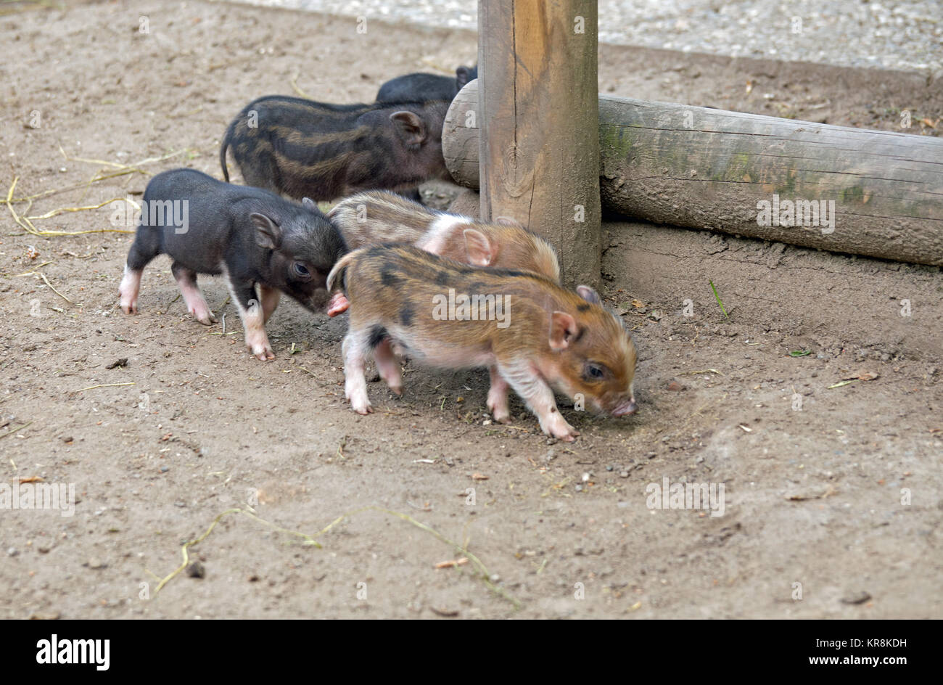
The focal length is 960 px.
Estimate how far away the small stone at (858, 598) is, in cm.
343.7
